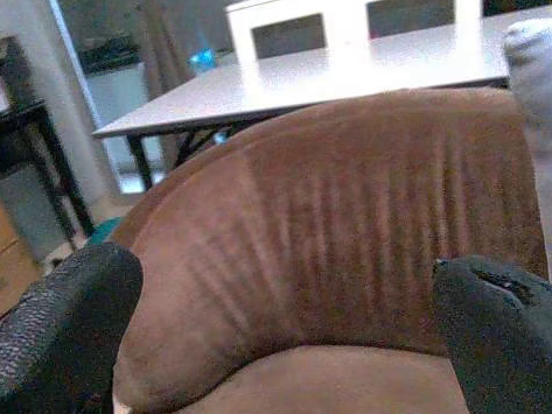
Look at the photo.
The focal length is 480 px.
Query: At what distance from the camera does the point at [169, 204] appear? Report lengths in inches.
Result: 28.9 inches
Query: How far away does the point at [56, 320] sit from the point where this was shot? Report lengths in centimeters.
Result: 6.6 centimeters
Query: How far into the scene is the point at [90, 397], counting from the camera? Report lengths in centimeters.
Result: 7.0 centimeters
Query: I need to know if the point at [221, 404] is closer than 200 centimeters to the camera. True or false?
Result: True
